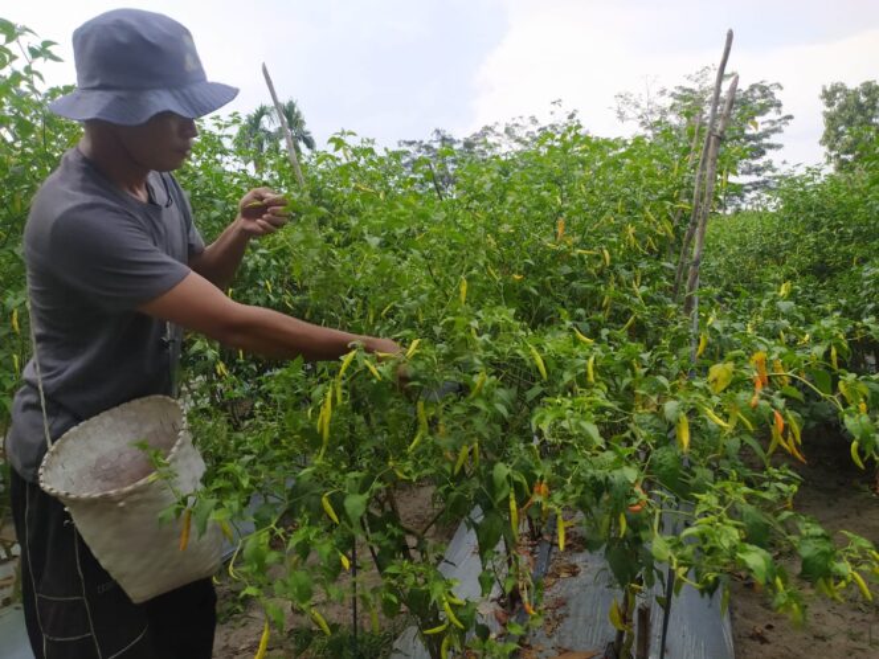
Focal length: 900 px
Input: Does the woven basket at 133,494 fit in 51 cm of space side to side?
Output: yes
Input: How far off is the woven basket at 133,494 from whoever took this picture?
Output: It's 158 cm away.
Input: What's the range from the camera to the gray bucket hat at 138,70?
Output: I'd estimate 164 cm.
Input: The hat brim at 143,102, length end to end?
Output: I'd guess 34 cm.
Input: How far are the woven basket at 133,494 and the gray bucket hat at 138,70 from each other?
Output: Roughly 76 cm.
